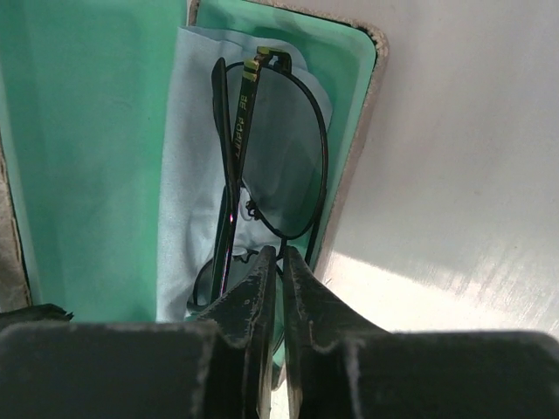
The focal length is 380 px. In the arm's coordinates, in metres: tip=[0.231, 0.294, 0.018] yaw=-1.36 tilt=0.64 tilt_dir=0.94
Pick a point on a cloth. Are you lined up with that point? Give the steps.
Cloth: pixel (189, 131)
Spot straight below the gripper: (291, 239)
Gap right in the picture ≈ -0.035 m
Gap up in the picture ≈ 0.046 m
Picture right, in the arm's axes = (cos(yaw), sin(yaw)) = (cos(-1.36), sin(-1.36)) = (0.209, -0.978)
Picture up, in the arm's axes = (-sin(yaw), cos(yaw)) = (0.978, 0.209)
Move = gap right × picture right + gap up × picture up = -0.035 × (0.209, -0.978) + 0.046 × (0.978, 0.209) = (0.038, 0.044) m
New position = tip + move = (0.231, 0.294) + (0.038, 0.044) = (0.269, 0.338) m
Length of the move = √(0.038² + 0.044²) = 0.058 m
Lined up (within 0.02 m)? 0.058 ≥ 0.02, so no
